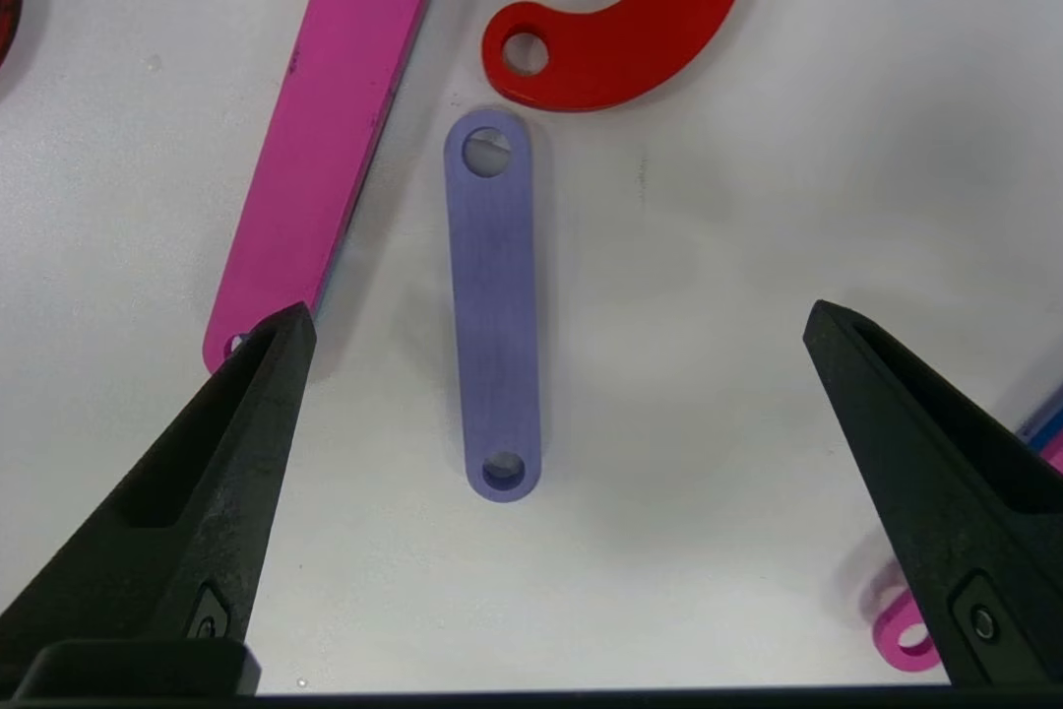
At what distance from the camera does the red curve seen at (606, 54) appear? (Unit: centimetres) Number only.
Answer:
12.9
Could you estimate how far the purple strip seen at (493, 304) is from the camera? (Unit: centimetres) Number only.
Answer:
14.2
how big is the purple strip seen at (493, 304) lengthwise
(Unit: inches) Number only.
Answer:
3.5
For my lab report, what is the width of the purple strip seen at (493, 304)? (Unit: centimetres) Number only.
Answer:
1.9
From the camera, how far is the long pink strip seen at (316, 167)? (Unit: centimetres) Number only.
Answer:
12.9
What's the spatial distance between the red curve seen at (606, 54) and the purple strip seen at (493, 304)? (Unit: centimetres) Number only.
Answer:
5.7
